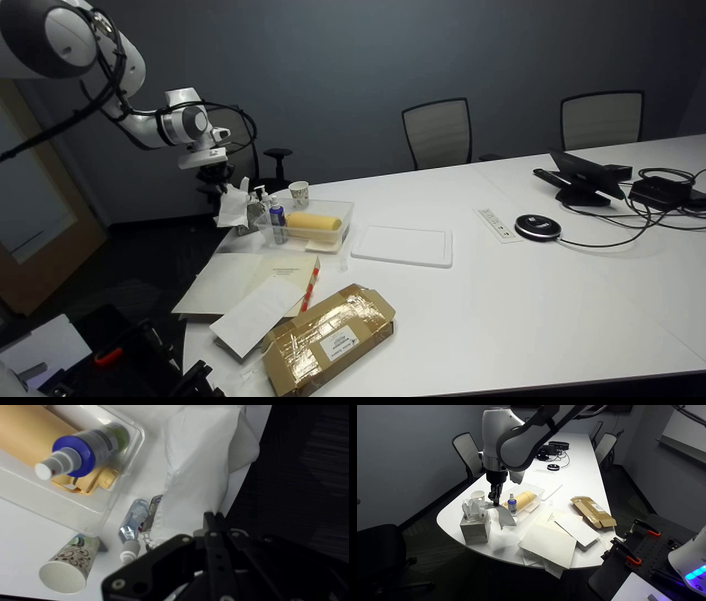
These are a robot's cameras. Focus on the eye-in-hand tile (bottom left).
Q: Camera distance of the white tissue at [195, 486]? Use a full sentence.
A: The white tissue at [195, 486] sits 16.5 centimetres from the camera.
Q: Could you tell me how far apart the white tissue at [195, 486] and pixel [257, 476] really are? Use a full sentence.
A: The direct distance between the white tissue at [195, 486] and pixel [257, 476] works out to 114.0 centimetres.
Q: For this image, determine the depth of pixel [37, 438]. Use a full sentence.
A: The estimated depth of pixel [37, 438] from the camera is 28.8 centimetres.
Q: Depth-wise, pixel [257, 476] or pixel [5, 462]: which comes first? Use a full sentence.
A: Comparing pixel [257, 476] and pixel [5, 462], the smaller distance from the camera belongs to pixel [5, 462].
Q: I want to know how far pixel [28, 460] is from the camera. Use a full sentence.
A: Seen from the camera, pixel [28, 460] lies at a depth of 30.1 centimetres.
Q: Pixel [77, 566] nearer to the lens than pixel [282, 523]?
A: yes
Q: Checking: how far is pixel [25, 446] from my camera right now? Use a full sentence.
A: Pixel [25, 446] sits 28.8 centimetres from the camera.
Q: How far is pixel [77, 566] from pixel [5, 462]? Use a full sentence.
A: The distance separating pixel [77, 566] and pixel [5, 462] is roughly 25.1 centimetres.
